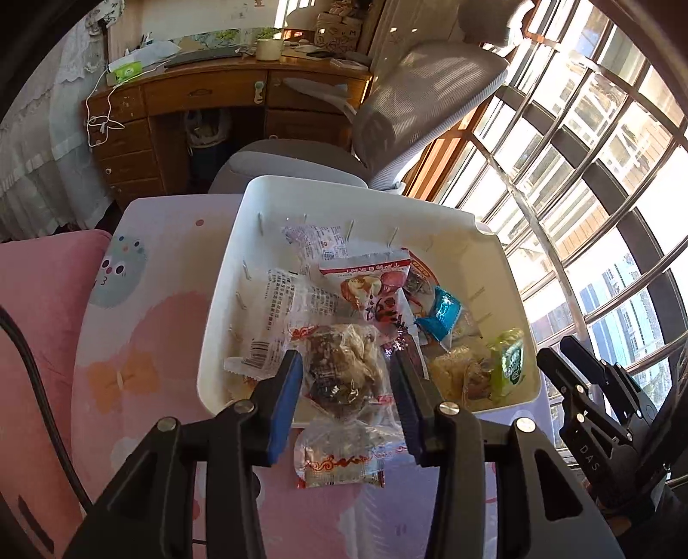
Depth to pixel 278,317, please. Roughly is fine. Answer: I'd say 22 cm.
Which is closer: pixel 259,505, pixel 333,87? Answer: The nearer one is pixel 259,505.
Depth to pixel 247,128, please. Roughly is fine. Answer: It's roughly 110 cm from the lens.
Estimate the distance from the camera to pixel 507,400. Roughly is fine. Answer: About 22 cm.
i need the depth for pixel 295,279
Roughly is fine. Answer: I'd say 25 cm.
Give me the range from the camera to pixel 187,110. Roughly is fine. Answer: Somewhere near 68 cm.
Distance of pixel 247,128 relative to pixel 259,505? Roughly is fine. Answer: Looks like 144 cm.
